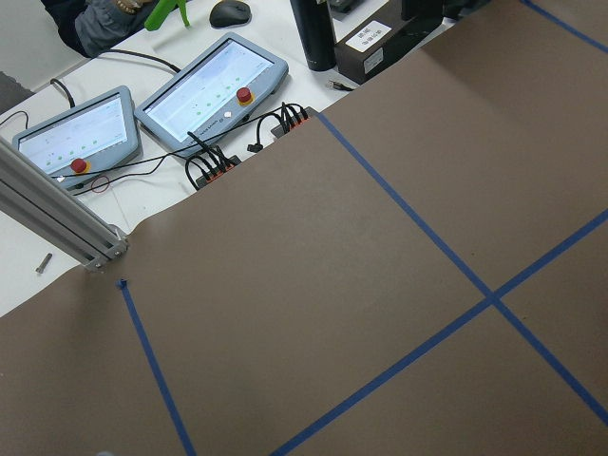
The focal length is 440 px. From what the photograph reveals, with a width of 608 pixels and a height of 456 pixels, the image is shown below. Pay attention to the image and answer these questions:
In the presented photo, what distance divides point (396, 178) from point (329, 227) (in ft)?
0.401

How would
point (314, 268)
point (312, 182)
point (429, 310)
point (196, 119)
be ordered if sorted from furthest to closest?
point (196, 119) > point (312, 182) > point (314, 268) > point (429, 310)

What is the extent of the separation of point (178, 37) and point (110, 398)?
0.889 meters

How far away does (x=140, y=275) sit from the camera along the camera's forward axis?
25.74 inches

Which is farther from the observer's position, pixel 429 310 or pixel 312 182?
pixel 312 182

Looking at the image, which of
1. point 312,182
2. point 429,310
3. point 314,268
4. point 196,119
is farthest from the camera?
point 196,119

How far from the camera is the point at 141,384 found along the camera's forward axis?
1.871 feet

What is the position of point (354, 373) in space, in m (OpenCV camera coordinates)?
(0.058, 0.173, 0.515)

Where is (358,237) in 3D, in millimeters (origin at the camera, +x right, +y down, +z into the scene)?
(73, 14, 602)

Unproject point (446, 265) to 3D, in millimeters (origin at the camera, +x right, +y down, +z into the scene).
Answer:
(178, 49, 554)

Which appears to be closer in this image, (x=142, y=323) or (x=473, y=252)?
(x=473, y=252)

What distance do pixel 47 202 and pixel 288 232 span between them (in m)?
0.312

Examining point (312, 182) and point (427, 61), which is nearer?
point (312, 182)

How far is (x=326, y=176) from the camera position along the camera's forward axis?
0.665 metres

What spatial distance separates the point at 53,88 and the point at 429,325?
112.4 centimetres

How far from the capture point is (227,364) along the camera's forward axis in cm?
55.6

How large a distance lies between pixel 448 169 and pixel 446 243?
118 millimetres

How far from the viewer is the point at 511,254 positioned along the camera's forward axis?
541mm

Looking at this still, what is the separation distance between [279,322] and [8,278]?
624 millimetres

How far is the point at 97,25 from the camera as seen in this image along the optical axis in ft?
3.976

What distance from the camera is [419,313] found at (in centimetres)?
53.1

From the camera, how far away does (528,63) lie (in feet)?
2.236

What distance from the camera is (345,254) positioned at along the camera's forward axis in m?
0.593
